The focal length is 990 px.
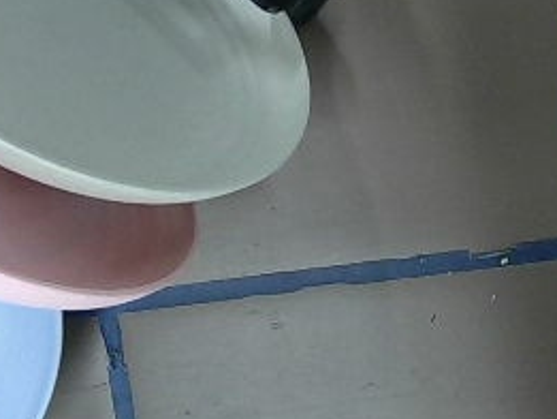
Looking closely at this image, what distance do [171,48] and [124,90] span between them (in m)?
0.047

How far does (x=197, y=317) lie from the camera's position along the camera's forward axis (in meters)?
0.482

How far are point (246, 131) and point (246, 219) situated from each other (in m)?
0.090

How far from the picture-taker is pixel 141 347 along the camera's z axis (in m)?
0.488

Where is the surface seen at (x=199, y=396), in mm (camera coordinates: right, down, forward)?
(-39, 92, 486)

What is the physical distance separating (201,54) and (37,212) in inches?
4.61

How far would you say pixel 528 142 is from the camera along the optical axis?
0.451m

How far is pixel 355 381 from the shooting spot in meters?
0.474

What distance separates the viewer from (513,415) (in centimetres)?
46.6

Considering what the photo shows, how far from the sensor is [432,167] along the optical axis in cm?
45.8

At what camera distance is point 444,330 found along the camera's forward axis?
0.466 m

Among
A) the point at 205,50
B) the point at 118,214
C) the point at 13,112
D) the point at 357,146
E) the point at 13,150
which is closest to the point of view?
the point at 13,150

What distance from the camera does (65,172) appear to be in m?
0.304

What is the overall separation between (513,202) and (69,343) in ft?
0.742

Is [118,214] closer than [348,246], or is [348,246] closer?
[118,214]

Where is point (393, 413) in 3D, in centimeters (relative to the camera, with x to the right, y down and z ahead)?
(5.6, 9.8, 47.4)

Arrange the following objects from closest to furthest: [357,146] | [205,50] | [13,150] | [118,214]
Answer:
[13,150] < [118,214] < [205,50] < [357,146]

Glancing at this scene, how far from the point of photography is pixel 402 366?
1.544ft

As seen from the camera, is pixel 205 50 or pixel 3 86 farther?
pixel 205 50

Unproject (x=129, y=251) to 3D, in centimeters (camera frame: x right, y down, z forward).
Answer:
(-5.4, 1.5, 35.9)

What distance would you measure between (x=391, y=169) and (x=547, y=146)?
0.072 metres

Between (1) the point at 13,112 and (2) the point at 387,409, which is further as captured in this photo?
(2) the point at 387,409

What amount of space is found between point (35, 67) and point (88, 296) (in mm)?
87
